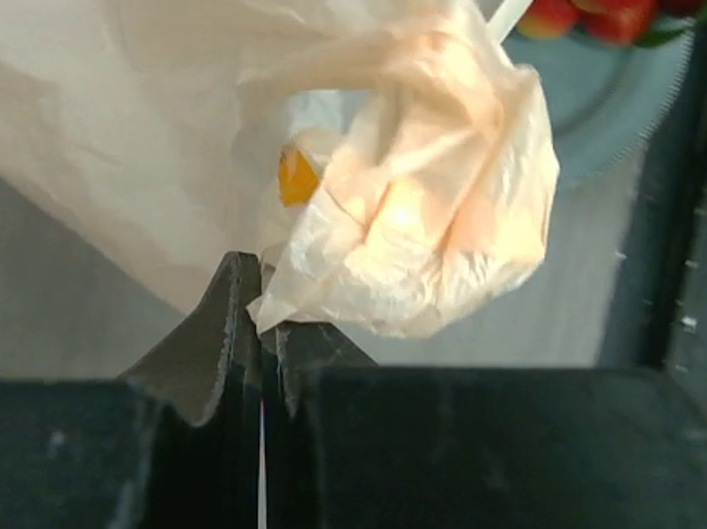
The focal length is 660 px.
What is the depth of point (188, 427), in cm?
4.4
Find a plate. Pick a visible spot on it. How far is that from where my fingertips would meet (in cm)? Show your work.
Where the fingertips would meet: at (258, 268), depth ≈ 14.9 cm
Plate: at (608, 92), depth ≈ 35.7 cm
Forward = object depth - fingertip depth = 35.7 - 14.9 = 20.8 cm
Right of the fingertips ≈ 18.7 cm
Down from the fingertips ≈ -7.0 cm
Straight-line distance = √(forward² + right² + down²) = √(20.8² + 18.7² + (-7.0)²) = 28.8 cm
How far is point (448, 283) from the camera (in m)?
0.111
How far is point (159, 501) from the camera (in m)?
0.040
